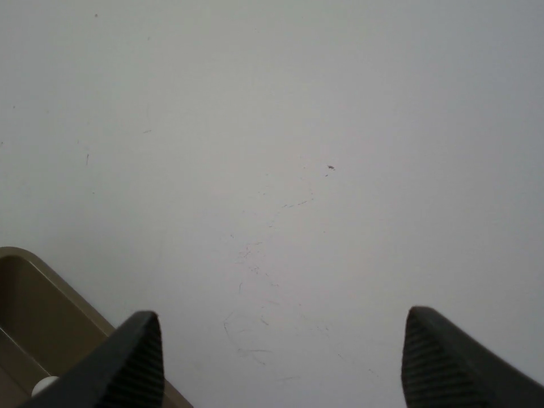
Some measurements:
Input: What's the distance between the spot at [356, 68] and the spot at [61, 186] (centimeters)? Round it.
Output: 34 centimeters
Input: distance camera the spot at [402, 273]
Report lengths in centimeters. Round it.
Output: 44 centimeters
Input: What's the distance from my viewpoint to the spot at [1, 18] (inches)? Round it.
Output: 21 inches
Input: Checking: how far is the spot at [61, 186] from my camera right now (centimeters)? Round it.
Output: 56 centimeters
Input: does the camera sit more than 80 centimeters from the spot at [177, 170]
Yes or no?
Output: no
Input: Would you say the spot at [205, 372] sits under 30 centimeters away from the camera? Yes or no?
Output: no
